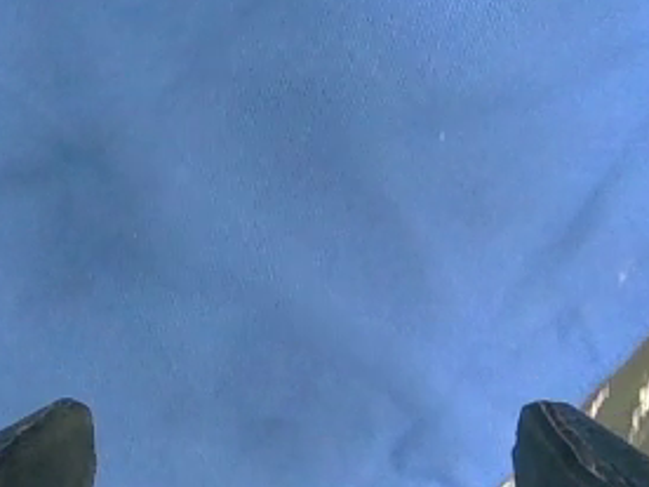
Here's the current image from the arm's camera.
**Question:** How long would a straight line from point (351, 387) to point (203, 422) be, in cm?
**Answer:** 3.2

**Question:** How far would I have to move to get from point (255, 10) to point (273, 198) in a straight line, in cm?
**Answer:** 3.4

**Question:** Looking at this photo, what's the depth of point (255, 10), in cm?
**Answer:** 16.0

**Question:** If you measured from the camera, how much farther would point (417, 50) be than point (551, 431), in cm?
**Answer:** 4.4

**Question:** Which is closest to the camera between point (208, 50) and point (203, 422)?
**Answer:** point (208, 50)

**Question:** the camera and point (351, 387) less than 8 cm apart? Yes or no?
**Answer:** no

